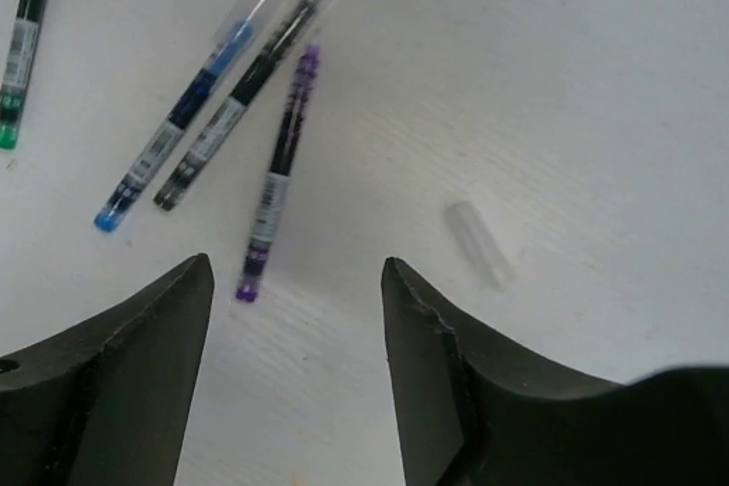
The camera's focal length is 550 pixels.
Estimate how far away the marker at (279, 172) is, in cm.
24.1
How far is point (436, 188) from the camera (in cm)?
24.2
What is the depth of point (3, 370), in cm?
7.4
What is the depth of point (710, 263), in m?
0.23
